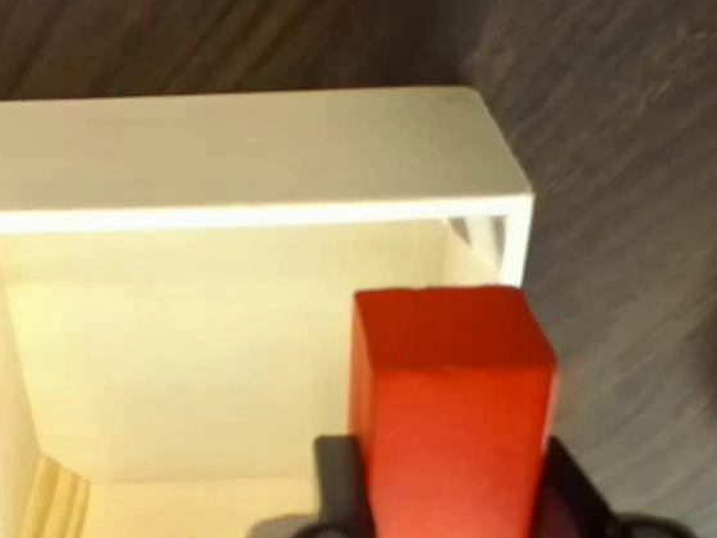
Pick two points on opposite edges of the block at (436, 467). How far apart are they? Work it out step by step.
True size ≈ 2.9 cm
Edges: (363, 467), (542, 467)
Apparent size = 542 - 363 = 179 px
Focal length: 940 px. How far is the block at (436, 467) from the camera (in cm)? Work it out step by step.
Depth = focal length * true size / apparent size = 940 * 2.9 / 179 = 15.2 cm
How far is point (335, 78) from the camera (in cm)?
23.1
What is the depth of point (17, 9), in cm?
21.9
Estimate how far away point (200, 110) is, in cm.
22.5
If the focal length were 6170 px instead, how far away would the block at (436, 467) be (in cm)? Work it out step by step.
Depth = focal length * true size / apparent size = 6170 * 2.9 / 179 = 100.0 cm
